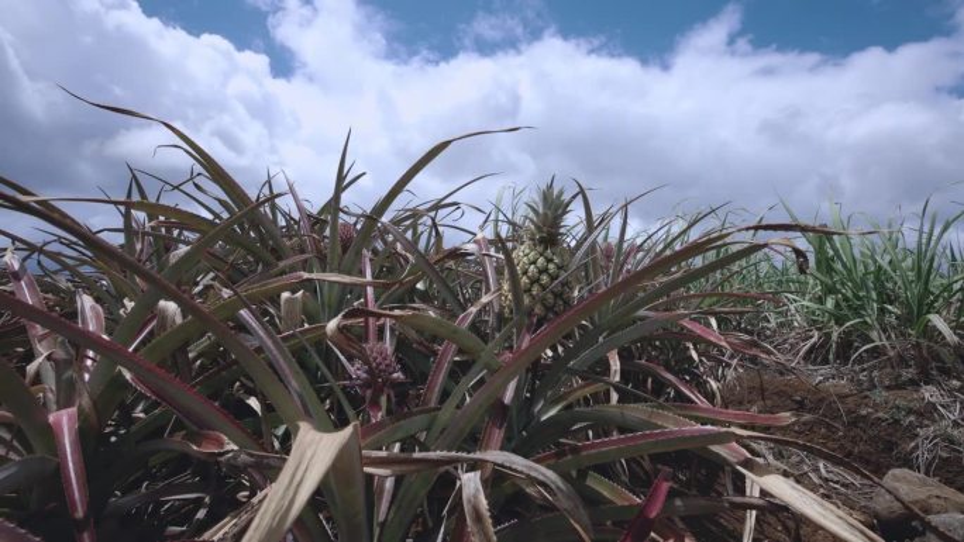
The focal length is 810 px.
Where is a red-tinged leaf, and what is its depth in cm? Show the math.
Pixel: (633, 446)
Opposite edges: (533, 461), (733, 432)
Apparent span = √((733 − 533)² + (461 − 432)²) = 202 px
Actual span ≈ 27.2 cm
Depth = focal length × actual span / apparent span = 810 × 27.2 / 202 = 109.1 cm
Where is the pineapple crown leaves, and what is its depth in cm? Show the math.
Pixel: (547, 214)
Opposite edges: (539, 242), (554, 179)
Apparent span = √((554 − 539)² + (242 − 179)²) = 65 px
Actual span ≈ 11.4 cm
Depth = focal length × actual span / apparent span = 810 × 11.4 / 65 = 142.1 cm
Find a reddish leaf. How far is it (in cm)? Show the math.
Pixel: (730, 414)
Opposite edges: (665, 404), (792, 421)
Apparent span = √((792 − 665)² + (421 − 404)²) = 128 px
Actual span ≈ 19.9 cm
Depth = focal length × actual span / apparent span = 810 × 19.9 / 128 = 125.9 cm
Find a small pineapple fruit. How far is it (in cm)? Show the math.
Pixel: (543, 256)
Opposite edges: (539, 318), (550, 180)
Apparent span = √((550 − 539)² + (318 − 180)²) = 138 px
Actual span ≈ 23.9 cm
Depth = focal length × actual span / apparent span = 810 × 23.9 / 138 = 140.3 cm
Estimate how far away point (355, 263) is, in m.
1.711
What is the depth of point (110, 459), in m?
1.222
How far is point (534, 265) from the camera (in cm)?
137.8
